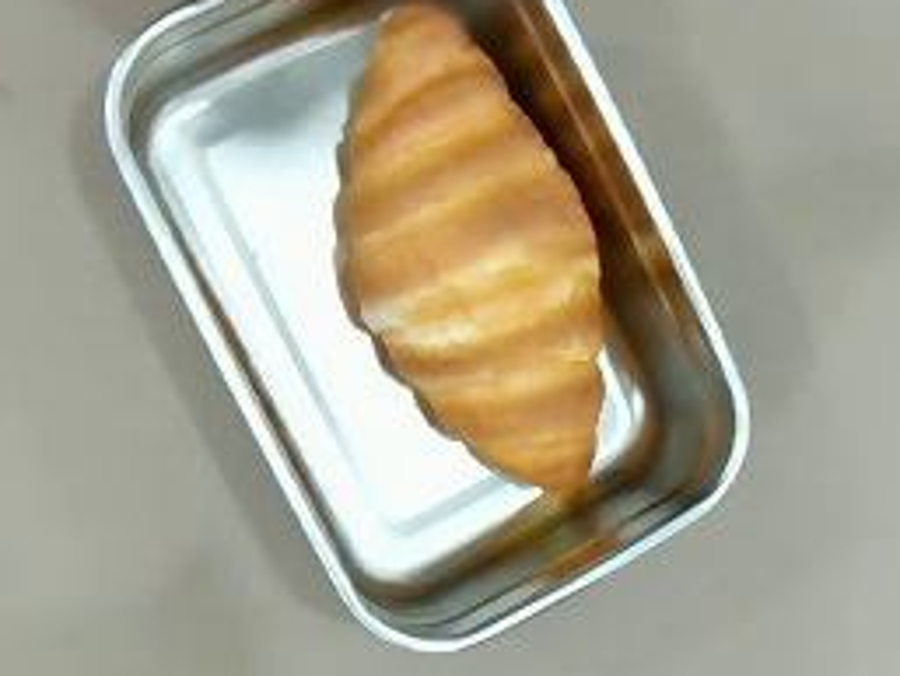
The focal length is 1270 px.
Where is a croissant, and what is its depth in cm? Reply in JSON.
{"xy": [467, 243], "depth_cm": 33.9}
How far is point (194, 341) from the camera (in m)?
0.373
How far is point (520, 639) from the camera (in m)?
0.392
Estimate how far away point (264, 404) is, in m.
0.365
